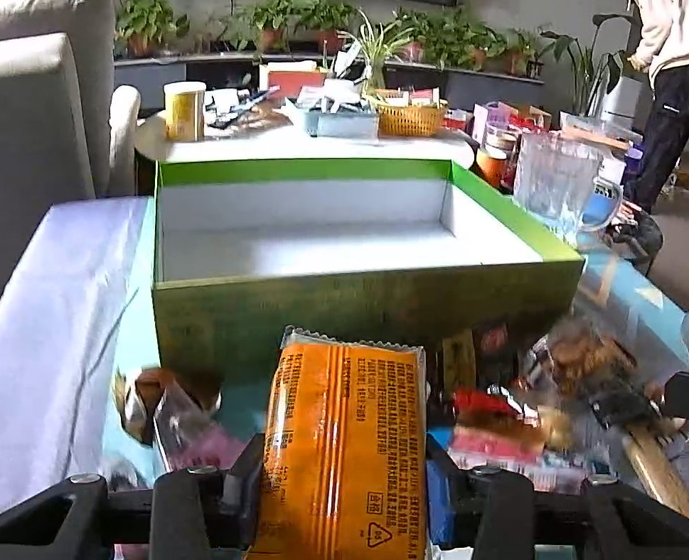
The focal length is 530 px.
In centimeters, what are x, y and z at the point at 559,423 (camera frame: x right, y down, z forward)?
(11.4, 7.4, 25.9)

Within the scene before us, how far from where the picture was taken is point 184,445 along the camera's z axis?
216 mm

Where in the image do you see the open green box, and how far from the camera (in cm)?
(367, 309), 30.2 cm

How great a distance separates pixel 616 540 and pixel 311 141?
107.1 cm

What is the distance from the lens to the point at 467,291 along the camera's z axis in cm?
31.8

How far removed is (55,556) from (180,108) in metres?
1.060

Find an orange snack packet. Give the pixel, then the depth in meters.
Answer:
(344, 457), 0.122 meters

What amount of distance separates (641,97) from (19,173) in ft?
12.861

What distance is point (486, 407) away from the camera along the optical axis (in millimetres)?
250

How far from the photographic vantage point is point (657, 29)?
6.044 ft

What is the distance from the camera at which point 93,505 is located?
0.079 meters

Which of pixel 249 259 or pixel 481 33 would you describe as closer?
pixel 249 259

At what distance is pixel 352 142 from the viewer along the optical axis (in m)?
1.090

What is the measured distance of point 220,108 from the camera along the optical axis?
1.150 meters

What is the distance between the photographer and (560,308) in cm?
35.1

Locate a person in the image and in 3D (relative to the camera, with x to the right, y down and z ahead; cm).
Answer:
[669,67], at (140.4, -95.5, 188.3)

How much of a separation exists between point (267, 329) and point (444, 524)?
0.204 metres

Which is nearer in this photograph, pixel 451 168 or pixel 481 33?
pixel 451 168

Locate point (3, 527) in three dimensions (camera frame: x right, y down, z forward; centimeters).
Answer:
(-5.6, 3.9, 6.8)

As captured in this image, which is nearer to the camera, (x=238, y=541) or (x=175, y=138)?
(x=238, y=541)
